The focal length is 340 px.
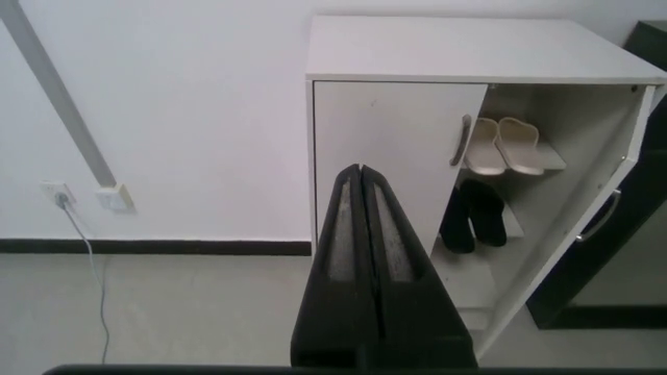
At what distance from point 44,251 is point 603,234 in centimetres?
173.3

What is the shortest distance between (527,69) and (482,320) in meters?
0.836

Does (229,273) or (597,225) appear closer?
(597,225)

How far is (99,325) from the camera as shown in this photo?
1052mm

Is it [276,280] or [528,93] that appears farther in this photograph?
[276,280]

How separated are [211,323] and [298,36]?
2.856 feet

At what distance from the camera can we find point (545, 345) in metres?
1.056

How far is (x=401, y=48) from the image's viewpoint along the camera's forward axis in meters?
0.564

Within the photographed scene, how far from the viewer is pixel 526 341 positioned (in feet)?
3.478

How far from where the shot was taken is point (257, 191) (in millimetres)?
1040

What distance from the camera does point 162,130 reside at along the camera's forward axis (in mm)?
894

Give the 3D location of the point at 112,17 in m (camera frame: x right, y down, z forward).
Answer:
(-0.460, -0.366, 0.712)

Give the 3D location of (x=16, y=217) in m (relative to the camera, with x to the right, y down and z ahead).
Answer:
(-1.030, 0.084, 1.110)

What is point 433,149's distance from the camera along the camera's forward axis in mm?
582

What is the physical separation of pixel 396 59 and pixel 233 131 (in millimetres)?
517

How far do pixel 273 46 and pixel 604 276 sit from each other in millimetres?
1005

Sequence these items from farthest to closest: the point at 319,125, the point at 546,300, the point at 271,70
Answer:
the point at 546,300 → the point at 271,70 → the point at 319,125

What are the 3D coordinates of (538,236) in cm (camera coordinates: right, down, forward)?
(48.6, 10.7, 79.7)

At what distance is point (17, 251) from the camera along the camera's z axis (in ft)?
3.982

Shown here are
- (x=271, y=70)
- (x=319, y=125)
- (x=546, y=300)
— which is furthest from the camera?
(x=546, y=300)

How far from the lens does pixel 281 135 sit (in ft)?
2.976

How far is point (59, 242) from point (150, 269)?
33.2 cm
